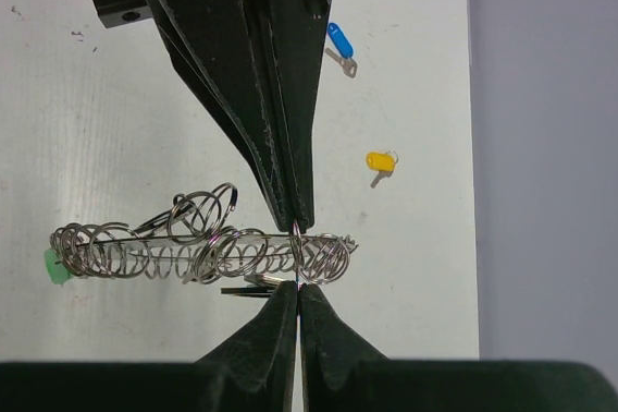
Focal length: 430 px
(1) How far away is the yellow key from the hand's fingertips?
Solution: I'd put it at 450 millimetres.
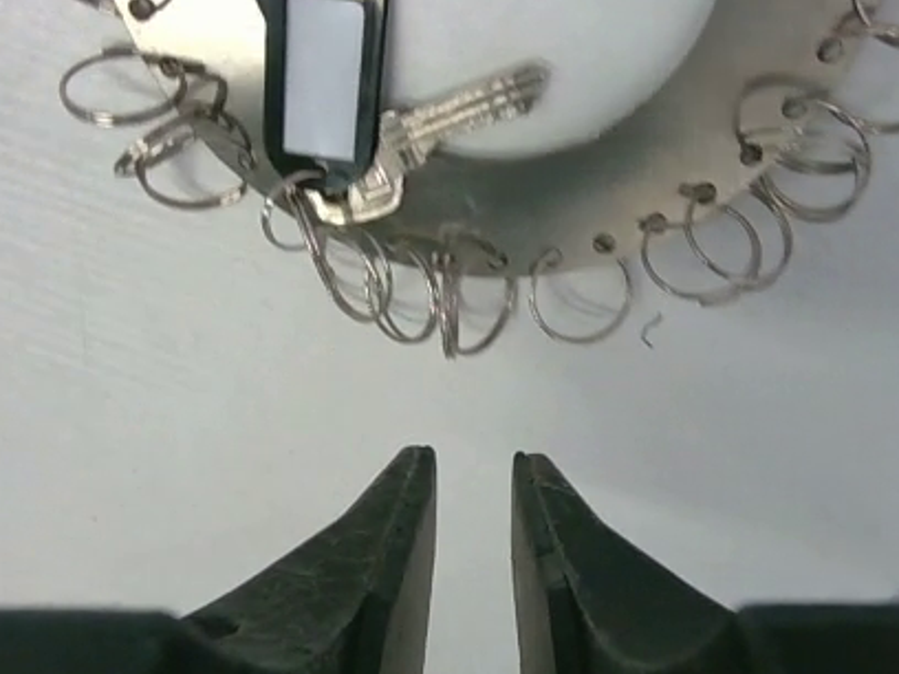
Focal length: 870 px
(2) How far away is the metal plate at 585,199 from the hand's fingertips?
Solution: I'd put it at 61 millimetres.
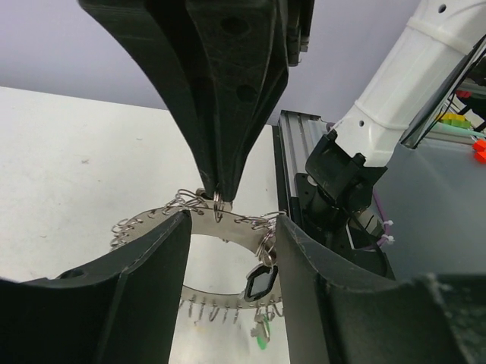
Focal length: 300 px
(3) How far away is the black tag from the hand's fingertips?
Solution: I'd put it at 49 millimetres.
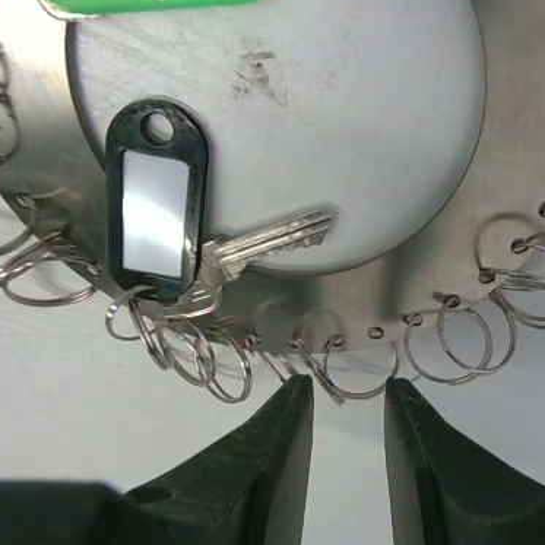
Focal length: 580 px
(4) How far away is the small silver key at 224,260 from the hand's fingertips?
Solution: I'd put it at 45 millimetres.
